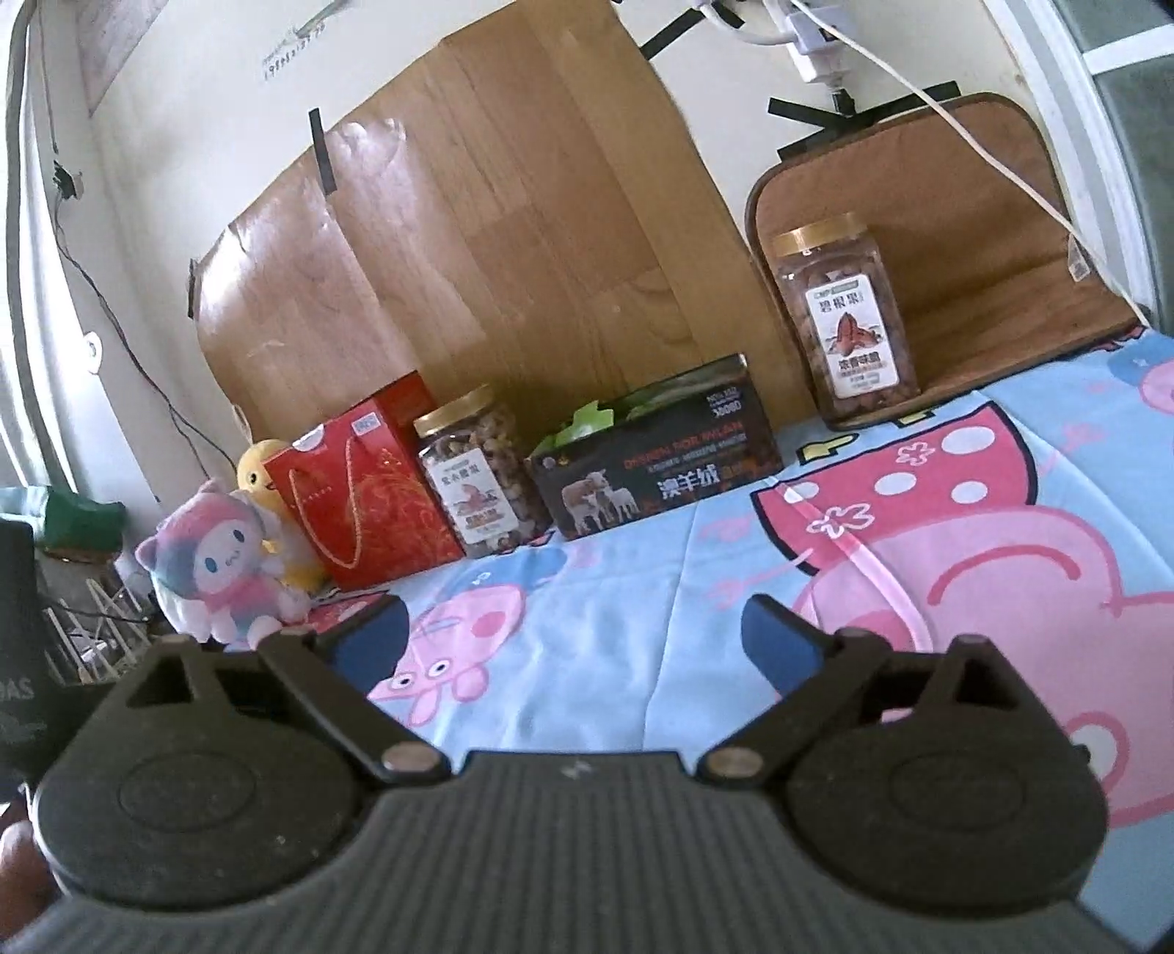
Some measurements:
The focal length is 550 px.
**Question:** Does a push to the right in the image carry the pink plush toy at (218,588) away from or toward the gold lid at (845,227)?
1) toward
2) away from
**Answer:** 1

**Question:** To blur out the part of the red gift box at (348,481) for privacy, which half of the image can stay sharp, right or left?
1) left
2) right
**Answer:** 2

